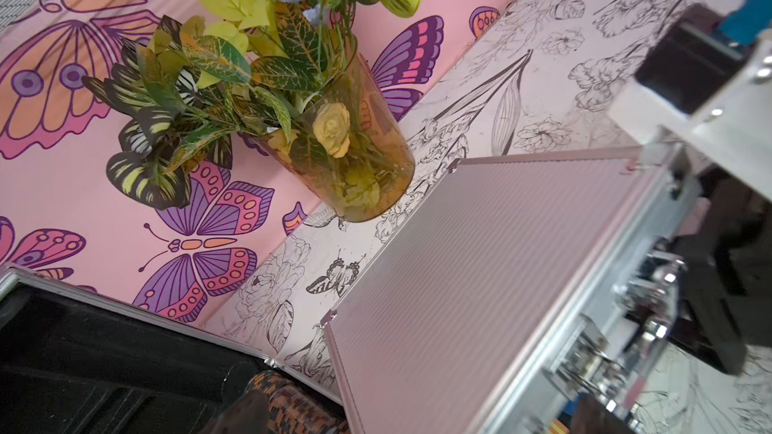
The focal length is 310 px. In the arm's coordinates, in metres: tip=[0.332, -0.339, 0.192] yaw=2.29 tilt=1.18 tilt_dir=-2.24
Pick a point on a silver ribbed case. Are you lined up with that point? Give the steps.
Silver ribbed case: at (470, 276)
Where the gripper would land if lowered vertically: (469, 432)
Gap right in the image: about 0.004 m
Gap up in the image: about 0.080 m
Image right, in the arm's axes = (cos(yaw), sin(yaw)) = (cos(2.29), sin(2.29)) = (-0.659, 0.752)
Image up, in the arm's axes = (-sin(yaw), cos(yaw)) = (-0.752, -0.659)
Move = gap right * image right + gap up * image up = 0.004 * (-0.659, 0.752) + 0.080 * (-0.752, -0.659) = (-0.063, -0.050) m
New position = tip + move = (0.332, -0.339) + (-0.063, -0.050) = (0.269, -0.389) m
Length of the move = sqrt((-0.063)^2 + (-0.050)^2) = 0.080 m
Lined up (within 0.02 m)? 0.080 >= 0.02, so no
